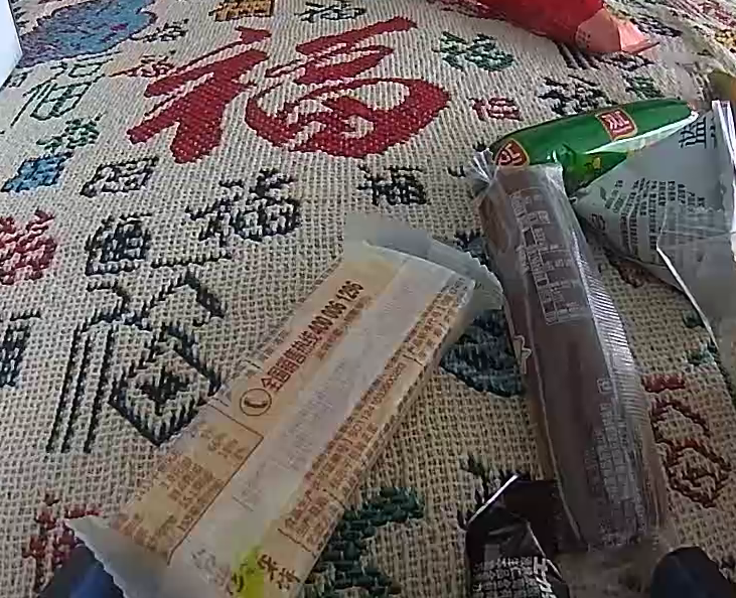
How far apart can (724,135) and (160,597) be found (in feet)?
0.526

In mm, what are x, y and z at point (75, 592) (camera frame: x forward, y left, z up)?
(83, 47, -45)

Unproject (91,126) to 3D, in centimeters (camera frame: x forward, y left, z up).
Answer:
(21.9, 10.7, 7.0)

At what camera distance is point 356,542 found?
0.112m

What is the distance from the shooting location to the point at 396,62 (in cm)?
24.6

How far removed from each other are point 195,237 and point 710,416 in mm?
143

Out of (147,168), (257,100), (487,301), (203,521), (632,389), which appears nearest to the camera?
(203,521)

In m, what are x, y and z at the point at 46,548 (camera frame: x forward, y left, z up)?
(0.109, 0.067, -0.050)

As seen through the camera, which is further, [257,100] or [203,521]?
[257,100]

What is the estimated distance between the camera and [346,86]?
231mm

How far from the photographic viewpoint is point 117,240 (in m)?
0.170

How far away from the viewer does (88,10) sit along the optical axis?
32.3 cm

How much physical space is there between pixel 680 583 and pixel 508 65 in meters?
0.219

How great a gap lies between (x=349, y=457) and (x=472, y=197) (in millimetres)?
101

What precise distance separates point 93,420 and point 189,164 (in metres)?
0.097

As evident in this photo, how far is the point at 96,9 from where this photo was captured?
320mm

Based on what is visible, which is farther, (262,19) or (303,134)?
(262,19)

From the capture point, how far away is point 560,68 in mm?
250

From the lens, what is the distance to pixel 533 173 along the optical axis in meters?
0.166

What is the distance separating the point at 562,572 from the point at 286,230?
11.3 centimetres

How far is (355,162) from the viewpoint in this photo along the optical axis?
0.194m

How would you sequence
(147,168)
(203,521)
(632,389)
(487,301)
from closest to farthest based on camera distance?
(203,521), (632,389), (487,301), (147,168)

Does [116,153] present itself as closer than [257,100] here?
Yes
